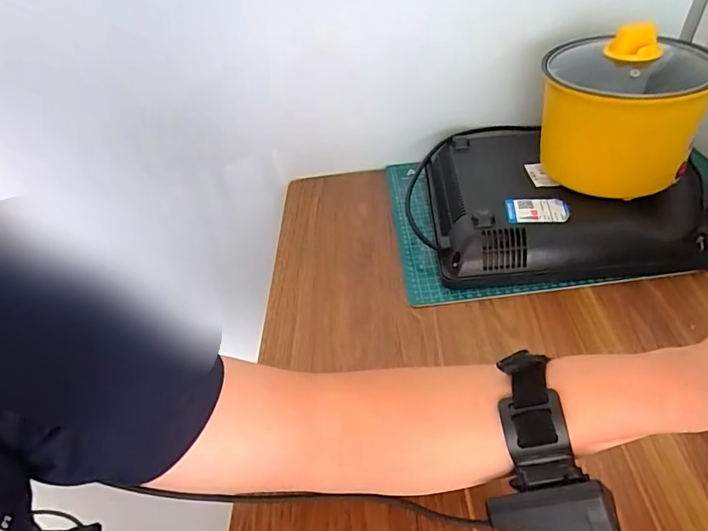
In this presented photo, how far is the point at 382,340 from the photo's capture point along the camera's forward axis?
0.487 metres

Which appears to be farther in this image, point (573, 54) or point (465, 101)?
point (465, 101)

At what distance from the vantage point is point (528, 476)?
0.280 meters

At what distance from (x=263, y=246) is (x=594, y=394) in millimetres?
651

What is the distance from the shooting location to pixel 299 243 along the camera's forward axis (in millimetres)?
616

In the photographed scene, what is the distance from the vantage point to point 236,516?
365 millimetres

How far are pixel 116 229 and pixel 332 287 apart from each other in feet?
1.532

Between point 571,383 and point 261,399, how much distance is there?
0.619 feet

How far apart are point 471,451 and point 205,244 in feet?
2.172

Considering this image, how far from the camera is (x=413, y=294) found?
524 mm

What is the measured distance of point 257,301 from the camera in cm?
88.1

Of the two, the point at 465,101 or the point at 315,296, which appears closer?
the point at 315,296

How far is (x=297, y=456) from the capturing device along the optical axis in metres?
0.308

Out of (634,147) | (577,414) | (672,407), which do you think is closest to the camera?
(672,407)

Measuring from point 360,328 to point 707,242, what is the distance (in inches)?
14.12

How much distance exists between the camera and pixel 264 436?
30.6 cm

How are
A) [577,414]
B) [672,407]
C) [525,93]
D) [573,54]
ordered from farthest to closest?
1. [525,93]
2. [573,54]
3. [577,414]
4. [672,407]

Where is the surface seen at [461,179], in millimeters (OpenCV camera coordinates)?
(144, -115, 632)

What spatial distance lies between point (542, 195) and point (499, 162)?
90 millimetres

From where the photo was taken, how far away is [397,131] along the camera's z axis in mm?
712

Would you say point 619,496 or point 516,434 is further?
point 619,496

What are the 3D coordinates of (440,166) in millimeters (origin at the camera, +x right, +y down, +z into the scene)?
(119, -136, 655)

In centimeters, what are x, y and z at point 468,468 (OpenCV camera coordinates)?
(7.0, 12.4, 29.0)
